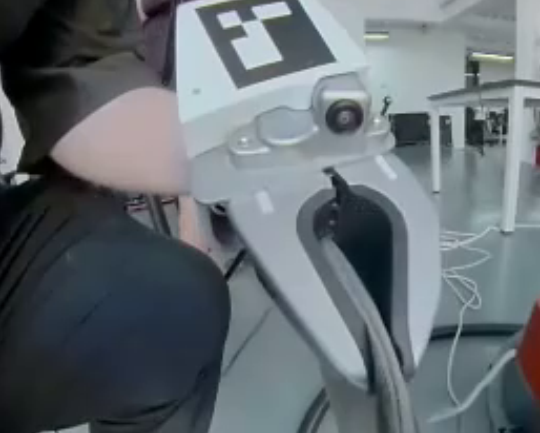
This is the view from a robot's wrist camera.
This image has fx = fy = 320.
Along the viewing direction, how far away is the point at <246, 85>, in m? No need to be exact. Answer: The point at <246, 85> sits 0.16 m from the camera.
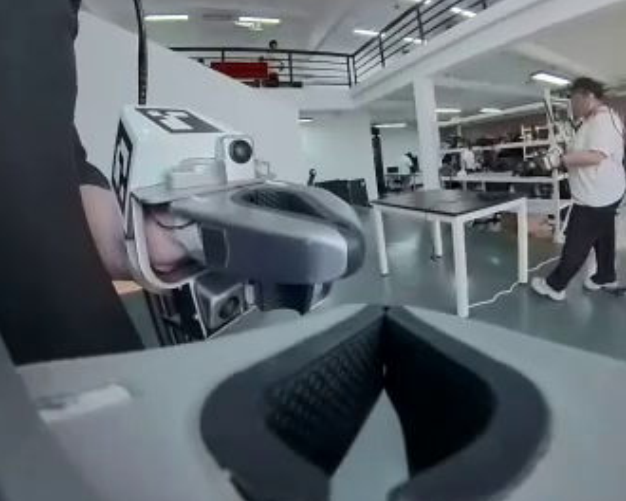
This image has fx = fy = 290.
Along the viewing direction, how far away is the point at <463, 63>, in m? No need to be exact. Answer: The point at <463, 63> sits 2.37 m from the camera.
